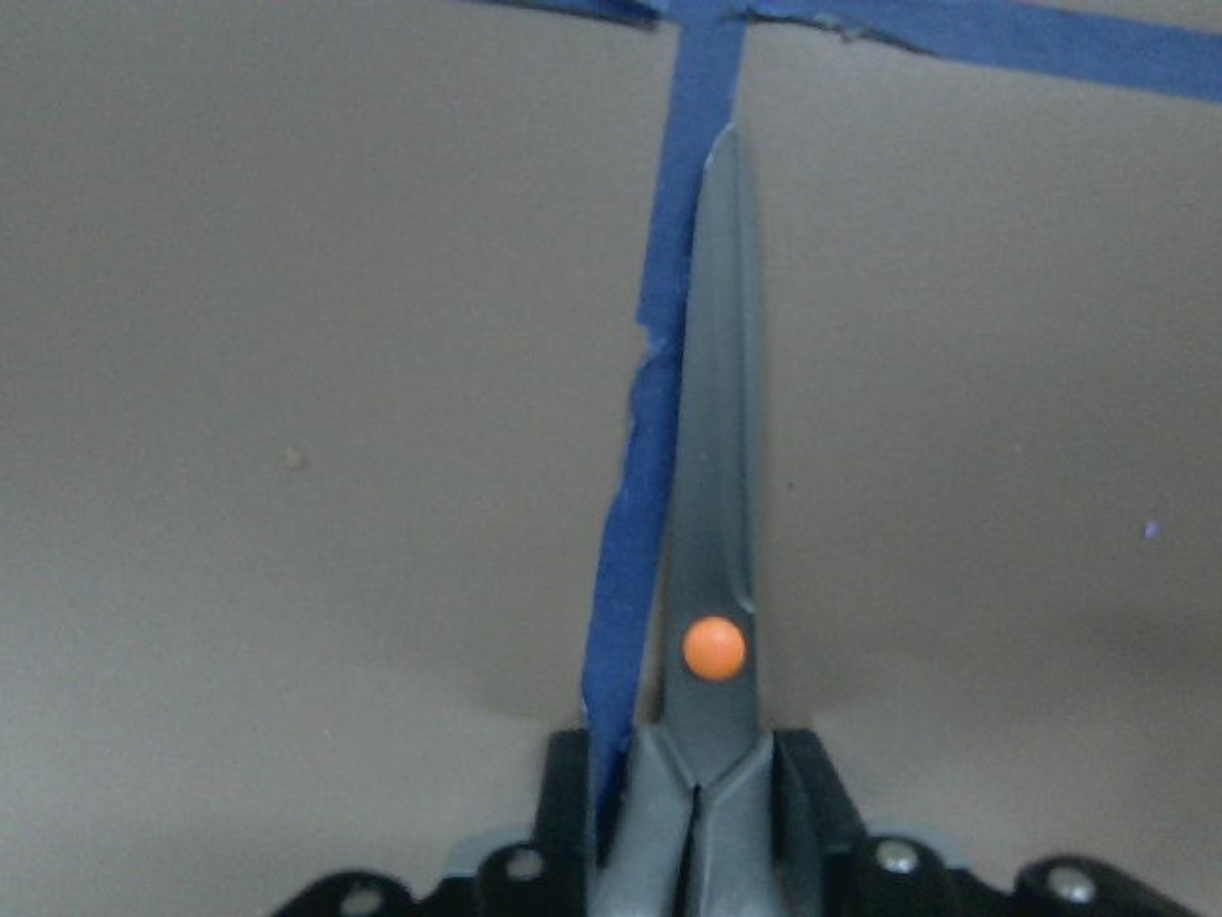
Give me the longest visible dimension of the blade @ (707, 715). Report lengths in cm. Approximately 10 cm.
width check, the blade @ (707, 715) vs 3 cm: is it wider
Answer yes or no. no
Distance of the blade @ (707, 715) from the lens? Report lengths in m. Close to 0.14 m.
